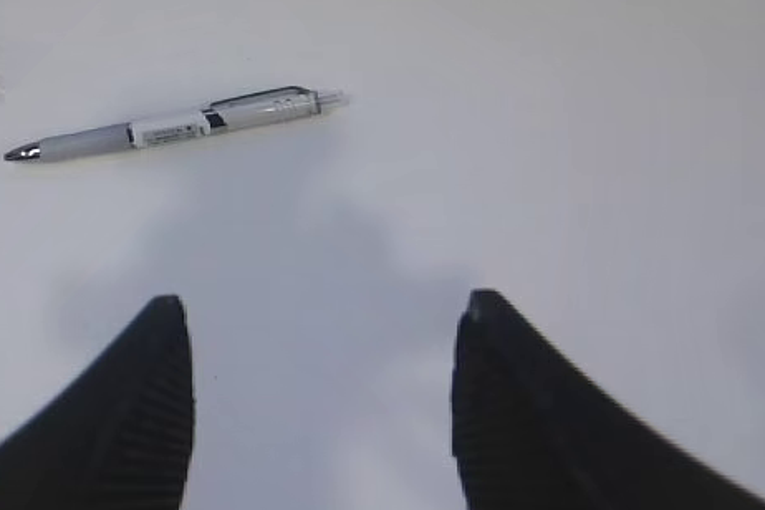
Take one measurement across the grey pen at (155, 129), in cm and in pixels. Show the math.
True size ≈ 15.0 cm
Edge pixels: (5, 159), (342, 93)
Size in the image = √((342 - 5)² + (159 - 93)²) = 343 px
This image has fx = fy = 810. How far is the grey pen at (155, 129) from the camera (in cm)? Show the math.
Distance = focal length × true size / size in the image = 810 × 15.0 / 343 = 35.4 cm
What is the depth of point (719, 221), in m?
0.346
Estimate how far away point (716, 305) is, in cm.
33.3
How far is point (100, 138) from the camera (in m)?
0.355
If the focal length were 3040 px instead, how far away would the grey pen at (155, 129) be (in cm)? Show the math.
Distance = focal length × true size / size in the image = 3040 × 15.0 / 343 = 132.9 cm
